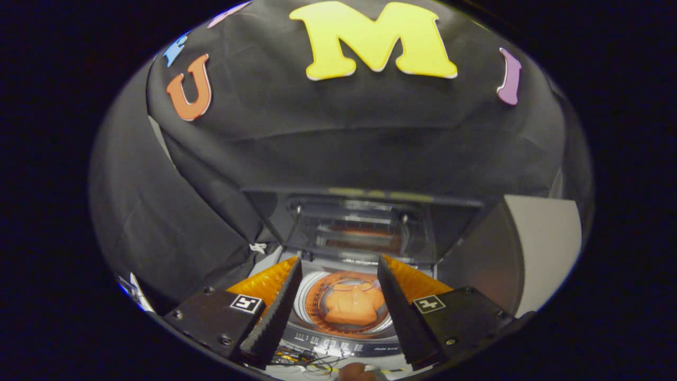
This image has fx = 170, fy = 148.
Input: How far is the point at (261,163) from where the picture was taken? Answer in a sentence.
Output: The point at (261,163) appears at a camera distance of 60.1 cm.
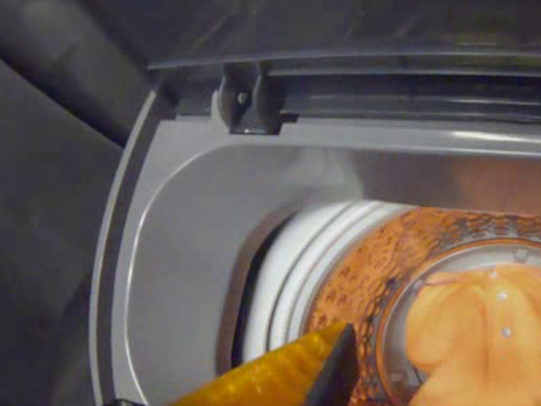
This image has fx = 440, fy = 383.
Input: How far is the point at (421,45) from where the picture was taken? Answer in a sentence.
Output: The point at (421,45) appears at a camera distance of 14.0 cm.
